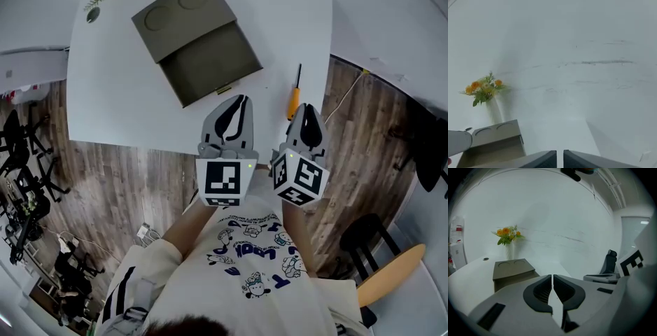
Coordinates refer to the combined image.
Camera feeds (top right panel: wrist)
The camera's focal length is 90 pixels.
The photo places pixel (585, 25) at a depth of 43.5 centimetres.
From the look of it, pixel (596, 39) is 42.9 centimetres from the camera.
The depth of pixel (575, 21) is 44.2 centimetres.
The camera sees pixel (519, 41) at a depth of 49.0 centimetres.
